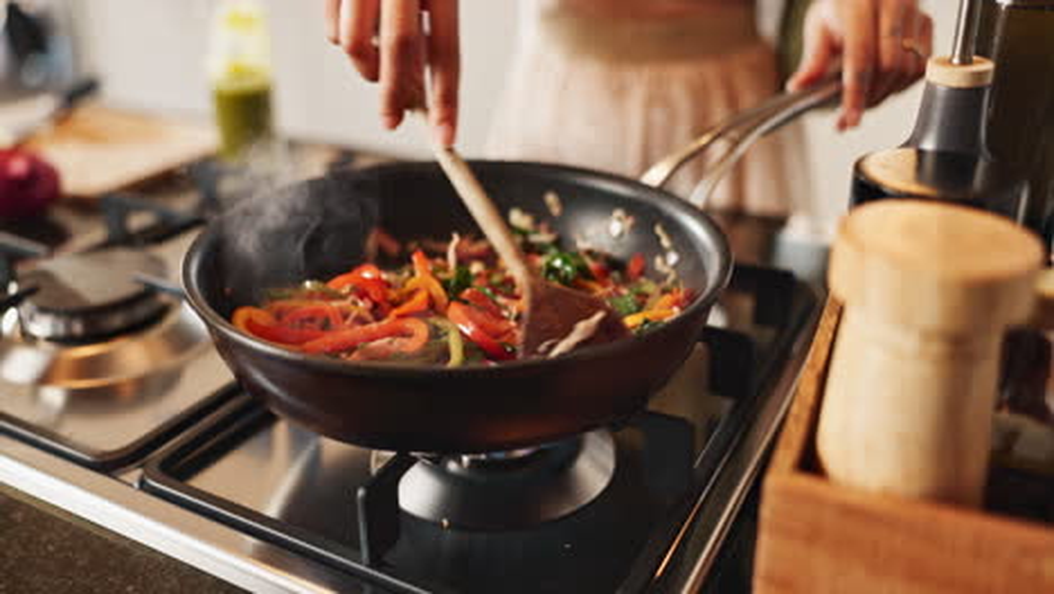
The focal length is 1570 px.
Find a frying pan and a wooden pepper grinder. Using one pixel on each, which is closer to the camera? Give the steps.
Frying pan: at (451, 392), depth ≈ 74.1 cm
Wooden pepper grinder: at (922, 345), depth ≈ 61.6 cm
Compare the depths: 61.6 < 74.1
Closer to the camera: wooden pepper grinder
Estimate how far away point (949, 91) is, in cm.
74.0
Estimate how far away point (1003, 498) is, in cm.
68.5
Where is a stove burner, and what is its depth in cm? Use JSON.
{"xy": [510, 484], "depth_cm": 85.1}
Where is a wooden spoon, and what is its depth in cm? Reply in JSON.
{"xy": [534, 289], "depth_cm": 84.8}
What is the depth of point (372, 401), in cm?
75.2
